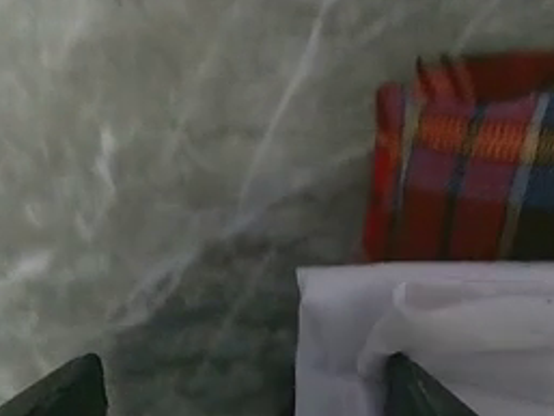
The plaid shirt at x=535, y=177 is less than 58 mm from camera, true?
no
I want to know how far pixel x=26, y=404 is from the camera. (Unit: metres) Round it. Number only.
0.12
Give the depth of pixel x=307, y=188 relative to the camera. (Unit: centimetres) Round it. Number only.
15
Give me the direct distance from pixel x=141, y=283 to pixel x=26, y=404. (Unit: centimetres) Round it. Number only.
4
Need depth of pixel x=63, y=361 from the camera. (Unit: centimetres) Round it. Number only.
16
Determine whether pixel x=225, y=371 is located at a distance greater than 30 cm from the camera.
no
